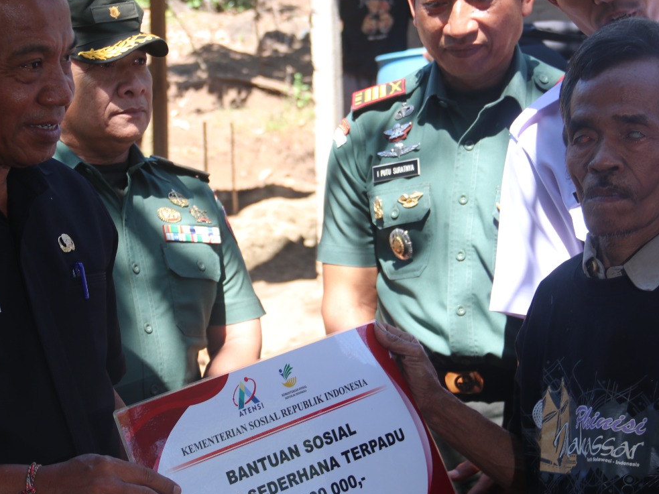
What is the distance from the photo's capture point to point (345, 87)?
961 centimetres

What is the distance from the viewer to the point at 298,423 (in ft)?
6.38

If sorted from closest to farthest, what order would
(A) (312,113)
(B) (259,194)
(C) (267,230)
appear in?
(C) (267,230) → (B) (259,194) → (A) (312,113)

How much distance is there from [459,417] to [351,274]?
87 cm

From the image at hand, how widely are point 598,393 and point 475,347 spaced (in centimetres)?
92

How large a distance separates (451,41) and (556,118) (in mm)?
458

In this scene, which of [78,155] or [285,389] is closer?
[285,389]

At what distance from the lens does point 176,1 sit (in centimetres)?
2090

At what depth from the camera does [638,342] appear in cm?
164

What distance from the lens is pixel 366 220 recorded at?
2.84m

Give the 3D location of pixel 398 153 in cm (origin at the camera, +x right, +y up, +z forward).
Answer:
(20, 28, 280)

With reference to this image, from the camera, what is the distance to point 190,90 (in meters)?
17.0

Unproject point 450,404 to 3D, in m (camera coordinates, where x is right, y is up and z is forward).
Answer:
(0.26, -0.34, 2.06)

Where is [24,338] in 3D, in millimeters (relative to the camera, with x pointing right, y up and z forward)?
(-552, -165, 1663)

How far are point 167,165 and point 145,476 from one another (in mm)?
1449

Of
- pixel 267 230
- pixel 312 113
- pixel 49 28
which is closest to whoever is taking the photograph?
pixel 49 28

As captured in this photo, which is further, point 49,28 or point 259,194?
point 259,194

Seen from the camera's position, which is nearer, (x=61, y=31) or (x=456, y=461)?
(x=61, y=31)

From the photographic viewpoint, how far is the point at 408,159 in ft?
9.09

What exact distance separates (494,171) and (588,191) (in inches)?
38.1

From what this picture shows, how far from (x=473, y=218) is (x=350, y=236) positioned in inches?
14.8

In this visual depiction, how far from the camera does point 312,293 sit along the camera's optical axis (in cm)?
877

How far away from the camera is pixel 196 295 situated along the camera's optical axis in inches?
109
